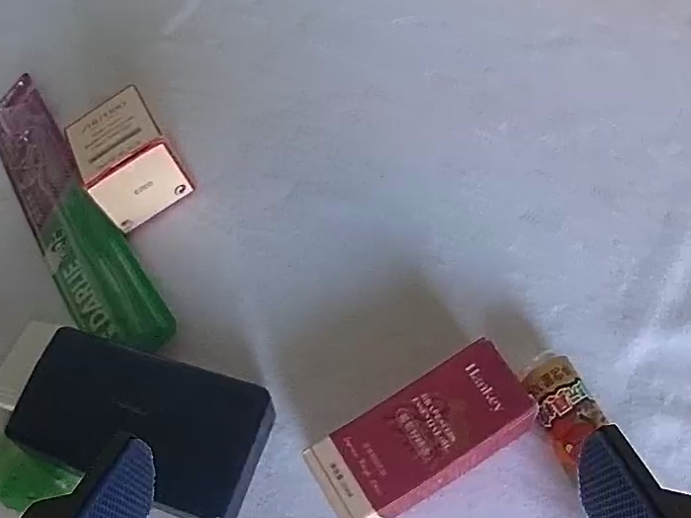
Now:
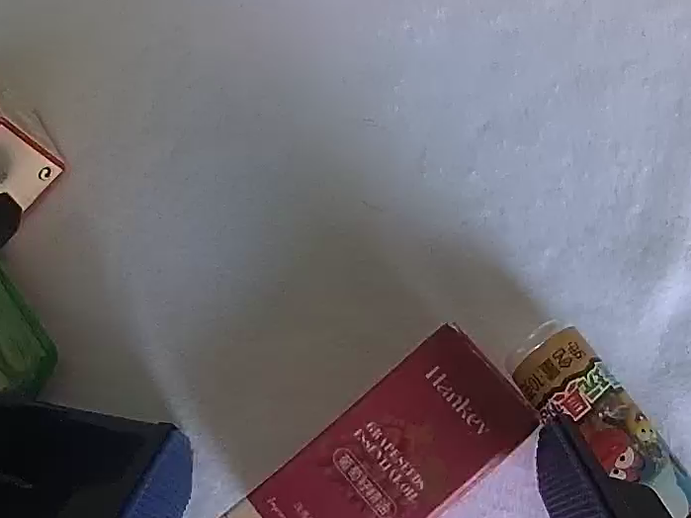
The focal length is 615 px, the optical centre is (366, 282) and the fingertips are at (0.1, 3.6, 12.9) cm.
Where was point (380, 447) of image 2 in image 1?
[429, 410]
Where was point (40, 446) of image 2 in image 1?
[156, 387]
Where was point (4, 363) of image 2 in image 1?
[125, 326]
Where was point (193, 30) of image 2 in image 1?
[312, 103]
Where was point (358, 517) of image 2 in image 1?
[407, 456]
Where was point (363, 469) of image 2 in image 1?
[415, 423]
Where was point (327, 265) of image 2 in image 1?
[398, 295]
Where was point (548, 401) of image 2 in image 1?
[544, 400]
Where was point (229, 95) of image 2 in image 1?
[337, 160]
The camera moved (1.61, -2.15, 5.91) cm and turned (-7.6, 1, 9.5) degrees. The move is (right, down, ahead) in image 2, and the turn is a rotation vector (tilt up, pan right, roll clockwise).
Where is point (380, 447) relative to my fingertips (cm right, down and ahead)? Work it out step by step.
In image 1: (429, 410)
Lens distortion: small
Corrected for the turn = (429, 410) rotated by (7.6, -1, -9.5) degrees = (430, 316)
Disparity in y = 316 - 447 = -131 px
Pixels from centre = 316 - 282 = 34 px
Depth = (focal length · move down - pixels from centre · move ahead) / disparity = (615 · (-2.15) - 34 · 5.91) / (-131) = (-1322.25 - 200.94) / (-131) = -1523.19 / (-131) = 11.6 cm
Right of the camera = (x - centre x) · depth / focal length = (380 - 366) · 11.6 / 615 = 0.3 cm
Down from the camera = (y - centre y) · depth / focal length = (447 - 282) · 11.6 / 615 = 3.1 cm
From the fingertips = (right, down, depth) - fingertips = (0.3, 3.1, 11.6) - (0.1, 3.6, 12.9) = (0.2, -0.5, -1.3) cm
Between the fingers? yes
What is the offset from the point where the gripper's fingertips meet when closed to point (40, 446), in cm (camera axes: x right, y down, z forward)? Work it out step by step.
In image 1: (156, 387)
Lens distortion: too large to triangulate
Depth ≈ 13.7 cm
Right of the camera ≈ -8.3 cm
Down from the camera ≈ 4.2 cm
From the fingertips = (right, down, depth) - fingertips = (-8.3, 4.2, 13.7) - (0.1, 3.6, 12.9) = (-8.4, 0.6, 0.8) cm
Between the fingers? no
